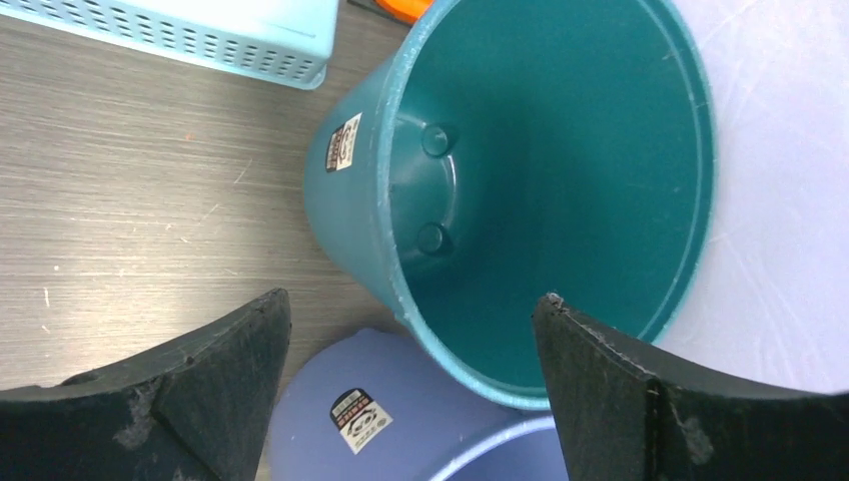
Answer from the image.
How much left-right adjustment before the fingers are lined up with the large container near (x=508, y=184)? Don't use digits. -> ten centimetres to the right
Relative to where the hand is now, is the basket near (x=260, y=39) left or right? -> left
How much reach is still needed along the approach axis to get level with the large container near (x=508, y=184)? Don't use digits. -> twenty-five centimetres
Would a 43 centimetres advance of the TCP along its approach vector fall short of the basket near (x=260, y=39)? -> no
